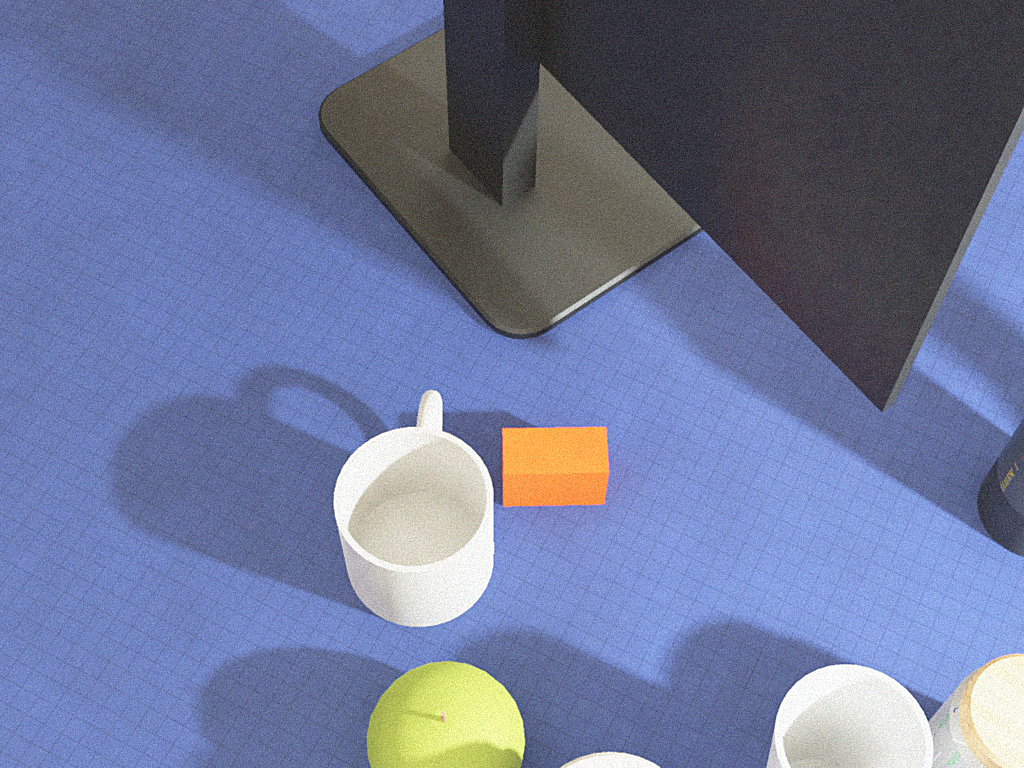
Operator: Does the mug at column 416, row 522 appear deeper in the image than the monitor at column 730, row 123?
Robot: Yes
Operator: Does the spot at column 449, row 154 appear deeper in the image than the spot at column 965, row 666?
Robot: Yes
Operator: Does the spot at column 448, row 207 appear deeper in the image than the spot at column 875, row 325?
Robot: Yes
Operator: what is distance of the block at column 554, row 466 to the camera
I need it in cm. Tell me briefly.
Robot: Estimated at 83.1 cm.
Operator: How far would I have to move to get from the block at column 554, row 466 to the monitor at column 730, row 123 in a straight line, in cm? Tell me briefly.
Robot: They're about 21.0 cm apart.
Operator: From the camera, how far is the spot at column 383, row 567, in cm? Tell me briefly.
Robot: It's roughly 76.4 cm from the lens.
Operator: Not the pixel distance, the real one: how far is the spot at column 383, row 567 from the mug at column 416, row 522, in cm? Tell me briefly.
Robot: Around 9.2 cm.
